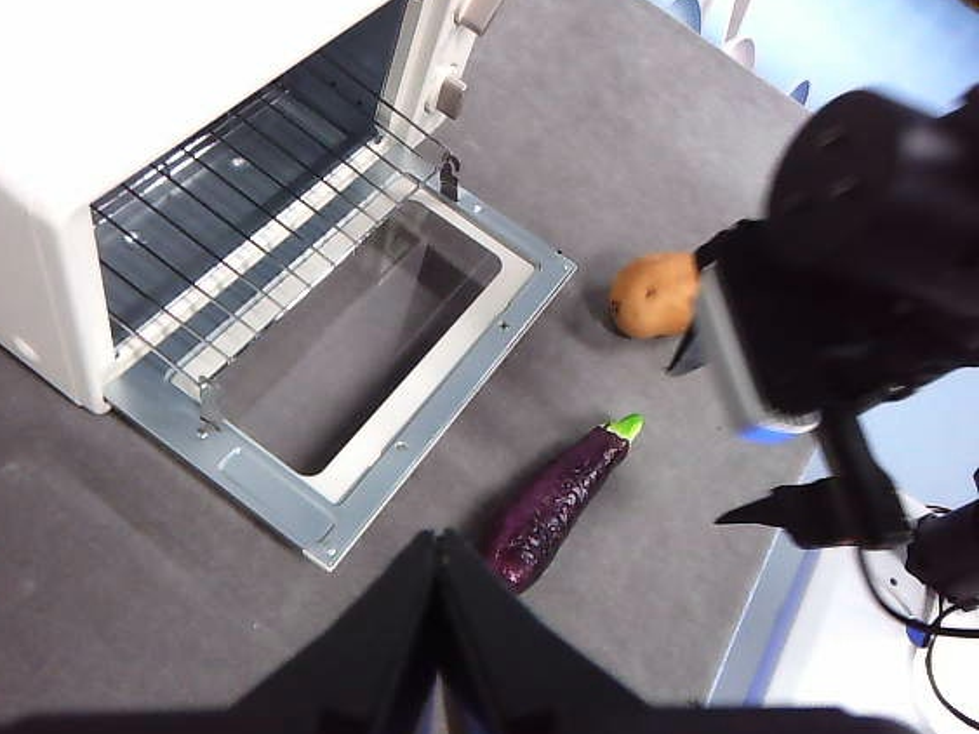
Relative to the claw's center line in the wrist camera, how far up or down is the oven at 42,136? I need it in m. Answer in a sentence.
Jog 0.058 m up.
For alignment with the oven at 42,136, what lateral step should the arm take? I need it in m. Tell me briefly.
About 0.155 m to the left, I think.
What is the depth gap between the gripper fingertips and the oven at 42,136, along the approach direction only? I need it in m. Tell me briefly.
0.222 m in the pointing direction.
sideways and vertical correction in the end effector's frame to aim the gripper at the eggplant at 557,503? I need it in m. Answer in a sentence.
Move the gripper 0.075 m to the right and 0.163 m down.
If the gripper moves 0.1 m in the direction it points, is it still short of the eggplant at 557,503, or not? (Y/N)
Y
